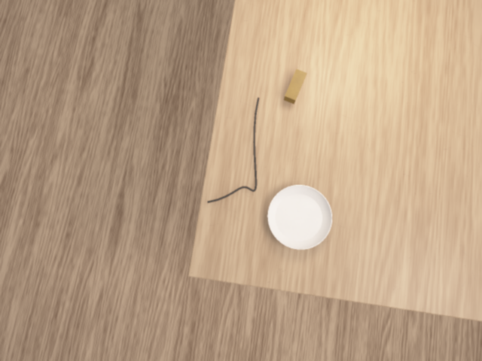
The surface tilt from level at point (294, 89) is 1°.
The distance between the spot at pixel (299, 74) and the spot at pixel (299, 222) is 33 centimeters.
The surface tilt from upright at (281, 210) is 89°.
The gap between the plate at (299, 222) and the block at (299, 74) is 19 centimeters.
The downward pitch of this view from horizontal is 80°.
